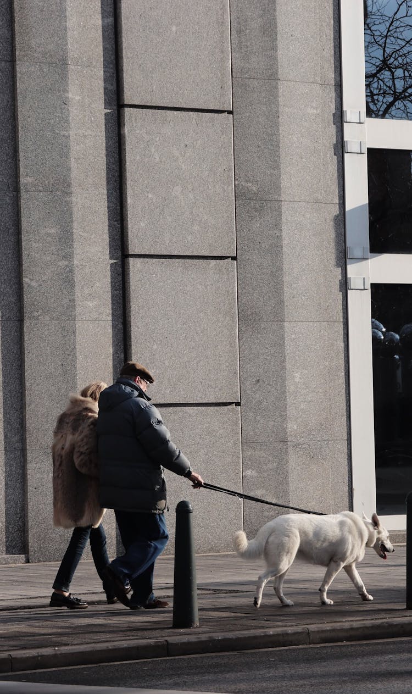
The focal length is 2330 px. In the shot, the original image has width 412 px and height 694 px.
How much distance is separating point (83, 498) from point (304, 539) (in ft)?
5.70

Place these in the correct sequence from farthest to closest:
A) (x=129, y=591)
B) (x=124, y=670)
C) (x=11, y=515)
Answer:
(x=11, y=515) > (x=129, y=591) > (x=124, y=670)

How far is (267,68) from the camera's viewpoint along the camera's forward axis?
27.0 metres

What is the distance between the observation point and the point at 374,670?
12852 millimetres

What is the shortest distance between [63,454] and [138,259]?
25.9ft

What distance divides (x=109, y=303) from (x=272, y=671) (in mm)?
12442

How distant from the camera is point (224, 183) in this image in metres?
26.3

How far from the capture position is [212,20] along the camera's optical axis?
86.4 feet

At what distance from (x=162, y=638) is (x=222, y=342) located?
11931 mm

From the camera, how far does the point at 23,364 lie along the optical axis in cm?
2436

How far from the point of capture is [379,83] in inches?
1128

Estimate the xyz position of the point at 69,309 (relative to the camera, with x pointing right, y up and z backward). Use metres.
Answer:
(-1.45, 0.40, -24.72)

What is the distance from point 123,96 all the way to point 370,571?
633cm

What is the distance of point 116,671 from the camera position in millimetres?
13094

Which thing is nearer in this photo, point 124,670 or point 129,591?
point 124,670

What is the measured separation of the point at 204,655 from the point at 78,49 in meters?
12.2

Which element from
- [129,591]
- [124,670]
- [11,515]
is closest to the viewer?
[124,670]

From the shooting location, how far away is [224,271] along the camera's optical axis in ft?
85.7

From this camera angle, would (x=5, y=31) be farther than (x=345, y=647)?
Yes

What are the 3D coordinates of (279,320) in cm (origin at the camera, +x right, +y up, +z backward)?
(85, 30, -2673)

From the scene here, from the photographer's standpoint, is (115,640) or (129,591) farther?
(129,591)

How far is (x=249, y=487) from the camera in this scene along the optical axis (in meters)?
26.2

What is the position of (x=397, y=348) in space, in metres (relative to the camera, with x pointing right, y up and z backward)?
(2.32, -0.01, -28.28)
